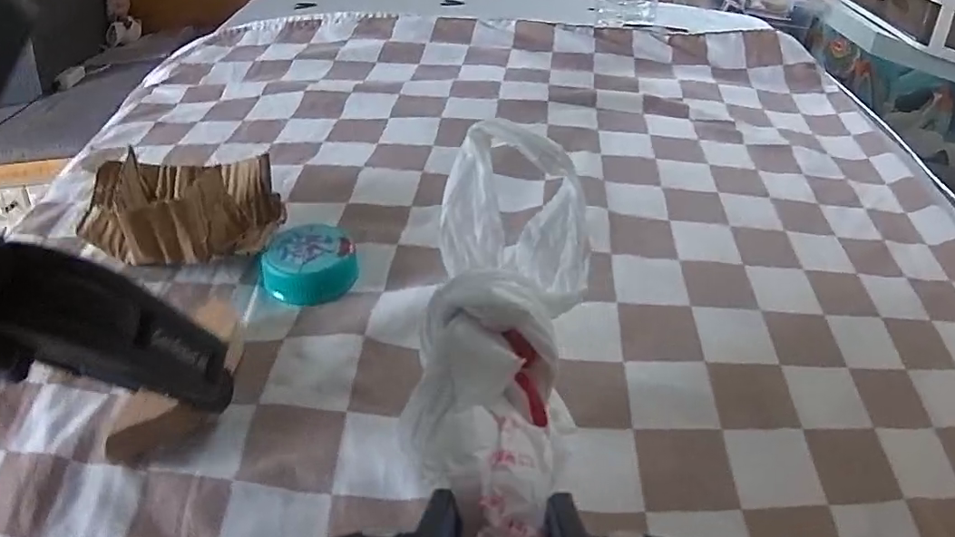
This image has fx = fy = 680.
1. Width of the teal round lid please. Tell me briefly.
Around 47 millimeters across.
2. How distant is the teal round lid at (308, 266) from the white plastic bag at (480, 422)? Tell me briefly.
It's about 196 millimeters.
